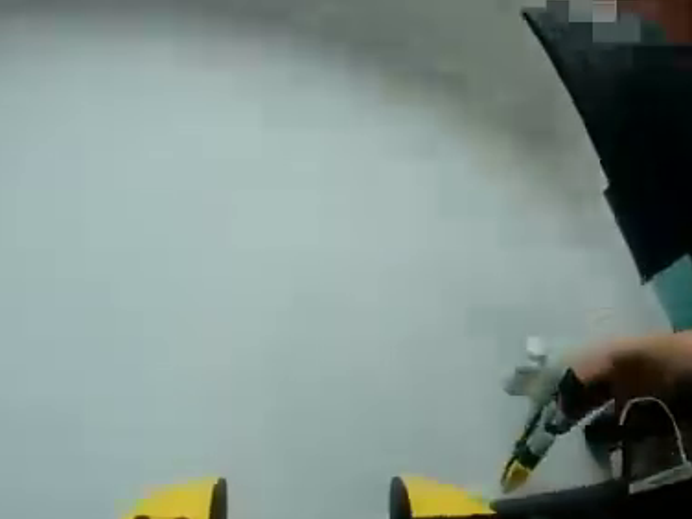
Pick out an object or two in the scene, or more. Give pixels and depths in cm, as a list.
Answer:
- white wall [254, 236]: 74.7 cm

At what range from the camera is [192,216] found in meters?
0.694

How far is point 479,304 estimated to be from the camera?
1.031 m

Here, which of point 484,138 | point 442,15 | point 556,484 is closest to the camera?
point 556,484

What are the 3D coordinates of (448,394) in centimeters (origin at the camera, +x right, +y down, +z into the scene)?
(23.4, 29.4, 81.4)

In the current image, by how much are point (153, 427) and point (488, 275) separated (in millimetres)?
985

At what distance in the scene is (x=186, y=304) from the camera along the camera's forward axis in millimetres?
600

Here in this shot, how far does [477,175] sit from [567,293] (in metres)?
0.602

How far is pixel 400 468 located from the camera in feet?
2.165

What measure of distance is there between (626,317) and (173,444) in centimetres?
218.5

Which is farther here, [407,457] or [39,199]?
[407,457]

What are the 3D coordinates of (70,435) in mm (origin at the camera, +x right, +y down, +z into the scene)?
(-375, 233, 396)

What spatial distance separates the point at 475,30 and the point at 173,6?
1.218m

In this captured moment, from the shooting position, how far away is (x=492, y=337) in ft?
3.284

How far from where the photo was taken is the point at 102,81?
0.749 m

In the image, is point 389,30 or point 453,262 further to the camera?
point 389,30

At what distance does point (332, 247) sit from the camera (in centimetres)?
84.0

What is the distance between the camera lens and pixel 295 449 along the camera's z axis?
22.57 inches
